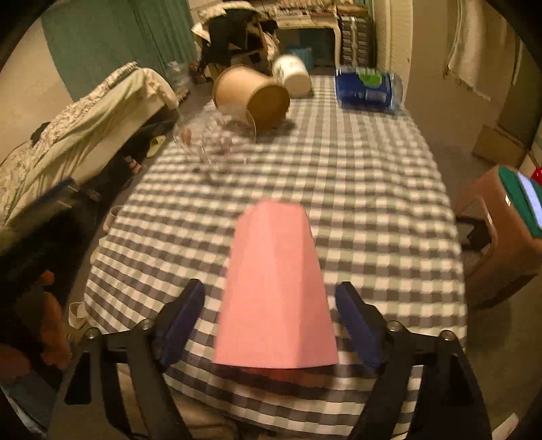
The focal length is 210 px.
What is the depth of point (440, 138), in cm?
93.5
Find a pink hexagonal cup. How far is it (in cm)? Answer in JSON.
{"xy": [273, 320], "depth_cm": 8.7}
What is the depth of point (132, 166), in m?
1.143
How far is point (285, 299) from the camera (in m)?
0.094
